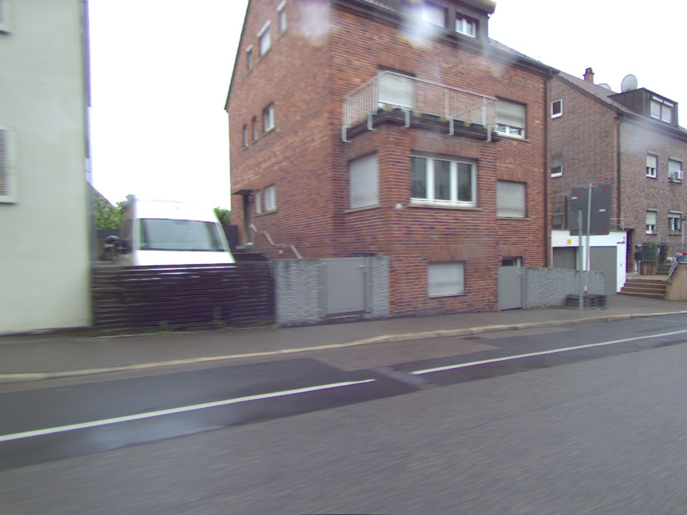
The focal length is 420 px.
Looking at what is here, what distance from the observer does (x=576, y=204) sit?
14477mm

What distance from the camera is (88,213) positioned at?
25.6 ft

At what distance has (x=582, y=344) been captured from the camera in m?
7.83

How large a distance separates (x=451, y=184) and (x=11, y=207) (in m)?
9.63

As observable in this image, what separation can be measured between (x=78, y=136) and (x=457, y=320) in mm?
8389

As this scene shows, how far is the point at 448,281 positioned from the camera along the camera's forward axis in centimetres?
1149

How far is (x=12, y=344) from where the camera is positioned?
22.9 ft

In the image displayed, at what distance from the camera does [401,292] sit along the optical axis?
1048cm

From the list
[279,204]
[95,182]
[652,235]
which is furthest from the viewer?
[652,235]

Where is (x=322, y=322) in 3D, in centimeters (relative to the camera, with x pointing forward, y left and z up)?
(908, 45, -135)

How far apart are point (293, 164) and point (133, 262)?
681 centimetres

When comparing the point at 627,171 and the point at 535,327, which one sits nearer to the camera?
the point at 535,327

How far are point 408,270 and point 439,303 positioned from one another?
144cm

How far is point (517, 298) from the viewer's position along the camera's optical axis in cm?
1289

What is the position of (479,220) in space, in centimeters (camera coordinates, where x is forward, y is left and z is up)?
(1190, -384, 99)

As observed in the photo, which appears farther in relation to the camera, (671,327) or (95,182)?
(671,327)

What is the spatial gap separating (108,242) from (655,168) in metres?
27.3

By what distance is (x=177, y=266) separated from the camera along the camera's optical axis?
313 inches

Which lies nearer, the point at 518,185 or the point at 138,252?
the point at 138,252

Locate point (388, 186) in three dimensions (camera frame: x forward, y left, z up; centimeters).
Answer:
(1023, -108, 164)

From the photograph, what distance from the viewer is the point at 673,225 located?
2424cm

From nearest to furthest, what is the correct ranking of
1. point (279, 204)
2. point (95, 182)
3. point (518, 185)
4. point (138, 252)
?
1. point (95, 182)
2. point (138, 252)
3. point (279, 204)
4. point (518, 185)

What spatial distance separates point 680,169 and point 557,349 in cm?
2464
